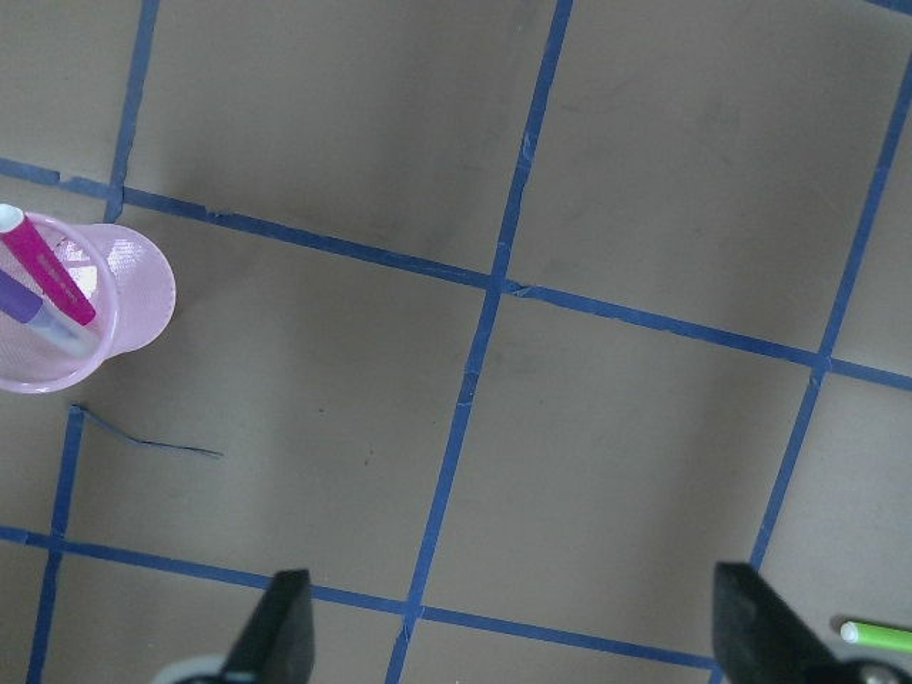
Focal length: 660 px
whats the distance gripper tips -> the pink pen
Round it. Tell me briefly.
Approximately 28 cm.
